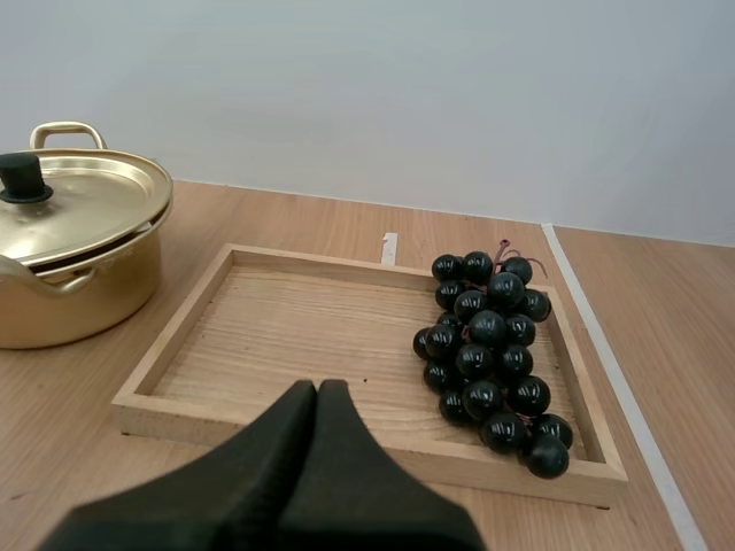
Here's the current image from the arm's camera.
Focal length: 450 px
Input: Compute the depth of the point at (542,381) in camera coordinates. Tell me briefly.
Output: Depth: 23 cm.
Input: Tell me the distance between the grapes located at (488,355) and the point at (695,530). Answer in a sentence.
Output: It comes to 13 cm.
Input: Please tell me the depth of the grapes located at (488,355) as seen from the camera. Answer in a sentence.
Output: Its depth is about 24 cm.
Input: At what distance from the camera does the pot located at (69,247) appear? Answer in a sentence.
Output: The camera is 25 cm from the pot located at (69,247).
